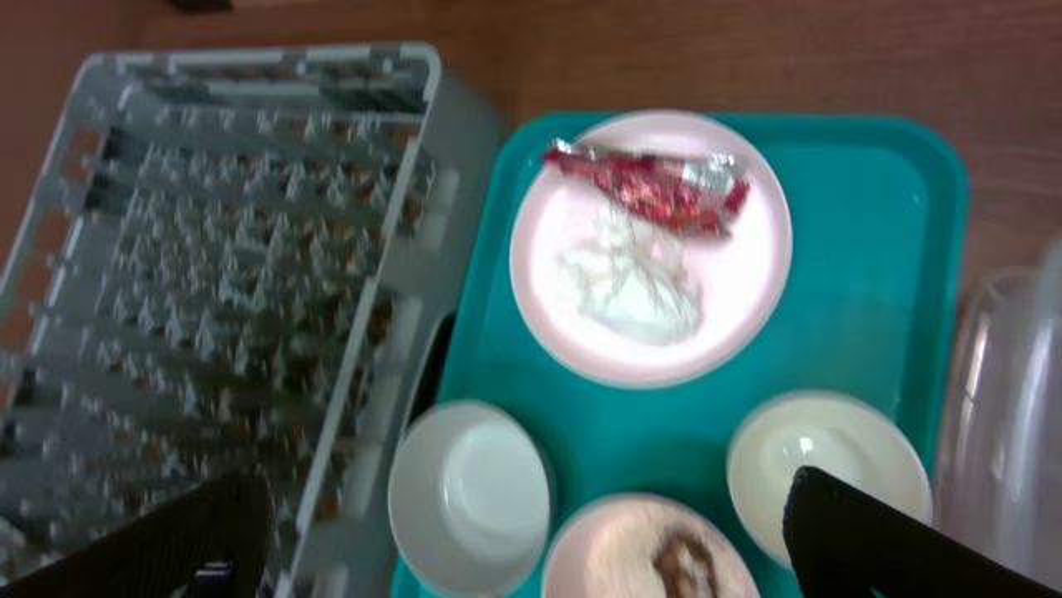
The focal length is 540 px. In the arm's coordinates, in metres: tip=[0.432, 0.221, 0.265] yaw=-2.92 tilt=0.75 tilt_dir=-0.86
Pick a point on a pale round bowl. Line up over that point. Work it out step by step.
Pale round bowl: at (817, 429)
Where the gripper would land: (699, 438)
Error right in the picture ≈ 0.060 m
Error up in the picture ≈ 0.009 m
Picture right, in the arm's axes = (cos(yaw), sin(yaw)) = (cos(-2.92), sin(-2.92)) = (-0.976, -0.220)
Picture up, in the arm's axes = (-sin(yaw), cos(yaw)) = (0.220, -0.976)
Move = error right × picture right + error up × picture up = 0.060 × (-0.976, -0.220) + 0.009 × (0.220, -0.976) = (-0.057, -0.022) m
Goal = tip + move = (0.432, 0.221) + (-0.057, -0.022) = (0.375, 0.199) m
Length of the move = √((-0.057)² + (-0.022)²) = 0.061 m
Lined up already (within 0.02 m)? 0.061 ≥ 0.02, so no
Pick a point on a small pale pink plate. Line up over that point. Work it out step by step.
Small pale pink plate: at (739, 266)
Where the gripper would land: (699, 438)
Error right in the picture ≈ 0.032 m
Error up in the picture ≈ 0.106 m
Picture right, in the arm's axes = (cos(yaw), sin(yaw)) = (cos(-2.92), sin(-2.92)) = (-0.976, -0.220)
Picture up, in the arm's axes = (-sin(yaw), cos(yaw)) = (0.220, -0.976)
Move = error right × picture right + error up × picture up = 0.032 × (-0.976, -0.220) + 0.106 × (0.220, -0.976) = (-0.008, -0.110) m
Goal = tip + move = (0.432, 0.221) + (-0.008, -0.110) = (0.424, 0.111) m
Length of the move = √((-0.008)² + (-0.110)²) = 0.110 m
Lined up already (within 0.02 m)? 0.110 ≥ 0.02, so no
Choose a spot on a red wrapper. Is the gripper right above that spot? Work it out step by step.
Red wrapper: at (684, 191)
Where the gripper would land: (699, 438)
Error right in the picture ≈ 0.003 m
Error up in the picture ≈ 0.155 m
Picture right, in the arm's axes = (cos(yaw), sin(yaw)) = (cos(-2.92), sin(-2.92)) = (-0.976, -0.220)
Picture up, in the arm's axes = (-sin(yaw), cos(yaw)) = (0.220, -0.976)
Move = error right × picture right + error up × picture up = 0.003 × (-0.976, -0.220) + 0.155 × (0.220, -0.976) = (0.031, -0.152) m
Goal = tip + move = (0.432, 0.221) + (0.031, -0.152) = (0.463, 0.069) m
Length of the move = √(0.031² + (-0.152)²) = 0.155 m
Lined up (within 0.02 m)? 0.155 ≥ 0.02, so no
